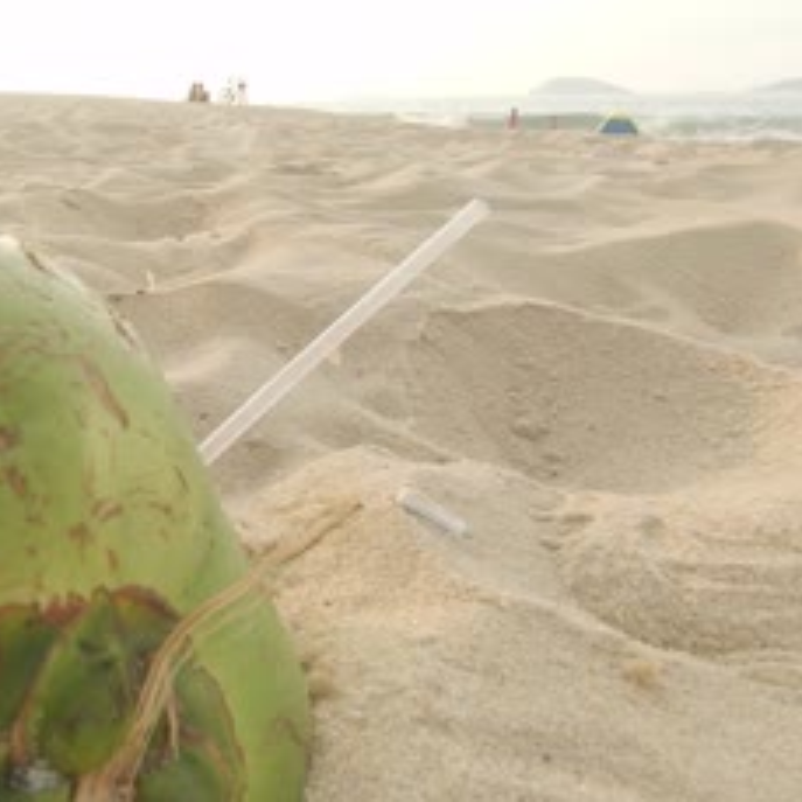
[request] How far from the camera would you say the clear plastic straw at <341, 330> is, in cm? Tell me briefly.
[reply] The clear plastic straw at <341, 330> sits 43.9 centimeters from the camera.
